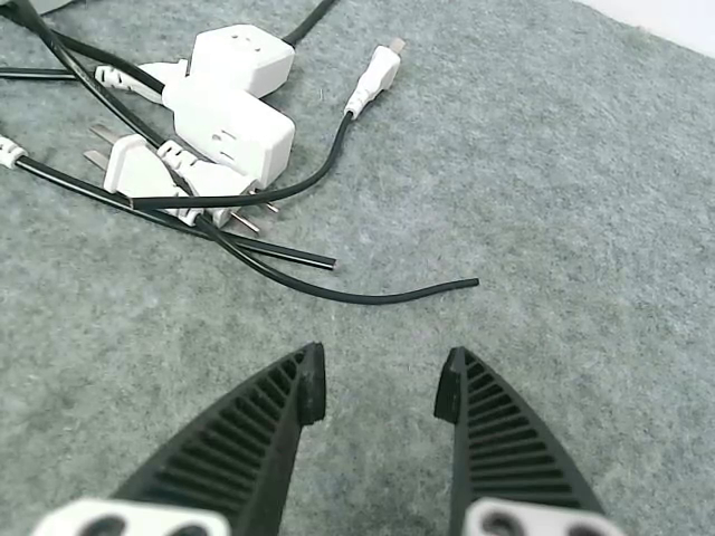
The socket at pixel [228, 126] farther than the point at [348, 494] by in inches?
1.4 inches
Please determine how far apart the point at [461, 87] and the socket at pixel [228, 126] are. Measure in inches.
5.6 inches
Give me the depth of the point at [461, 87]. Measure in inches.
11.1 inches
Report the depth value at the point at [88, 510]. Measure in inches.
2.8 inches
